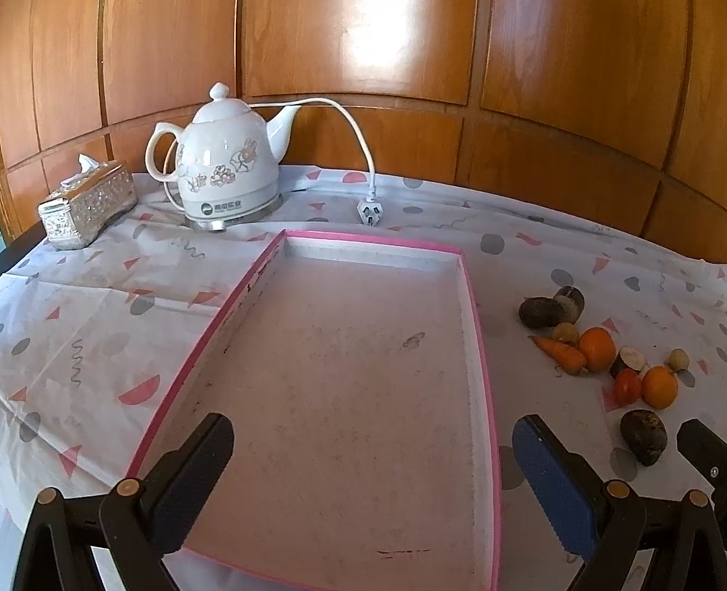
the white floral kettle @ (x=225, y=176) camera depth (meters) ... 0.38
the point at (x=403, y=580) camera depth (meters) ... 0.12
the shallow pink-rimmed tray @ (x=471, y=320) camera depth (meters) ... 0.24
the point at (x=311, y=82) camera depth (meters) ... 0.45
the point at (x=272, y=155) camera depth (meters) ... 0.41
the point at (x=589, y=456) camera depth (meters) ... 0.17
